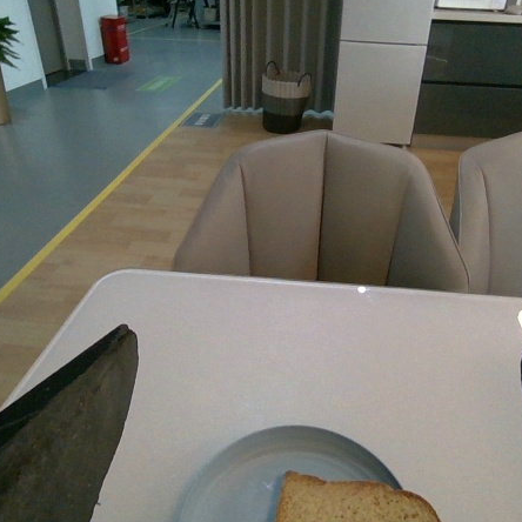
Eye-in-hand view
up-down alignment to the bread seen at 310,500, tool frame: down 31.1cm
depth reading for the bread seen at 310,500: 39.3cm
